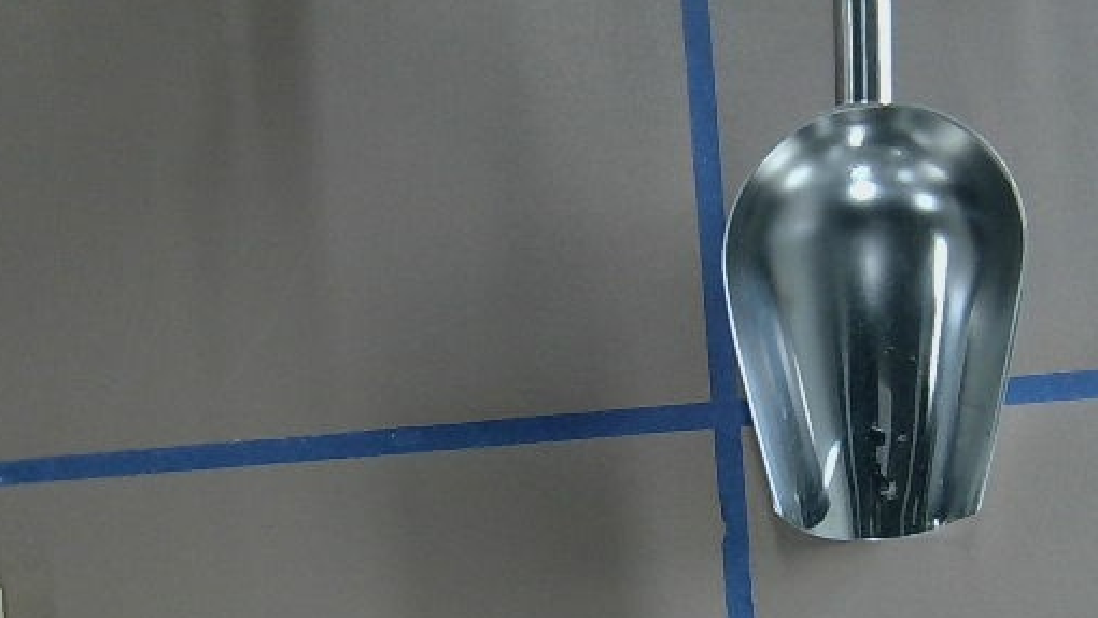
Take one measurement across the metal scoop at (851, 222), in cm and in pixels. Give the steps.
Real span ≈ 9.3 cm
Endpoints: (728, 222), (1023, 222)
Apparent span = 1023 - 728 = 295 px
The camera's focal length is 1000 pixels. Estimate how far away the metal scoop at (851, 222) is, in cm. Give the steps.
Depth = focal length × real span / apparent span = 1000 × 9.3 / 295 = 31.5 cm
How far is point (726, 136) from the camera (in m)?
0.368
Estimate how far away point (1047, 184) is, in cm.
35.5
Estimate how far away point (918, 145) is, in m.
0.313
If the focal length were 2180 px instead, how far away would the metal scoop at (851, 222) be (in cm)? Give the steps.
Depth = focal length × real span / apparent span = 2180 × 9.3 / 295 = 68.7 cm
